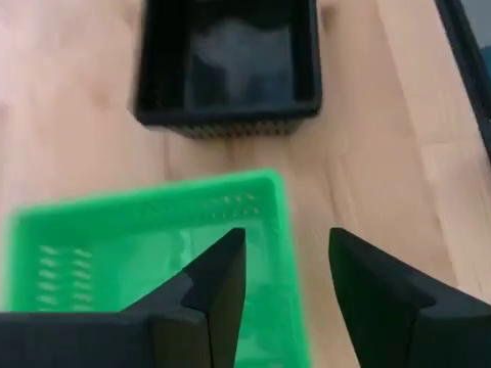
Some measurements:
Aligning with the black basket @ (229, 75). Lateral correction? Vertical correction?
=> Needs 34 millimeters left and 50 millimeters up to point at the black basket @ (229, 75).
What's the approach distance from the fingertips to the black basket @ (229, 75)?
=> Roughly 183 millimeters.
